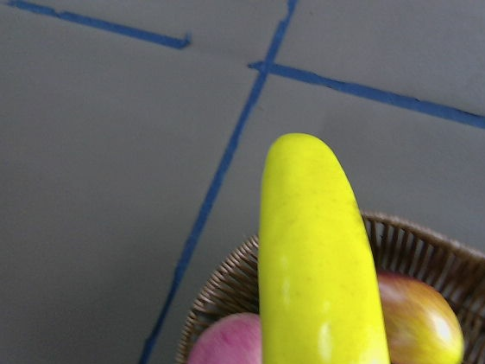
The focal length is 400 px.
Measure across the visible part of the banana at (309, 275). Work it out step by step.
Real size ≈ 3.7 cm
Opposite edges: (259, 278), (375, 272)
Size in the image = √((375 - 259)² + (278 - 272)²) = 116 px
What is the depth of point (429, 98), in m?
0.311
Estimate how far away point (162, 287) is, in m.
0.344
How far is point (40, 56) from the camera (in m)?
0.439
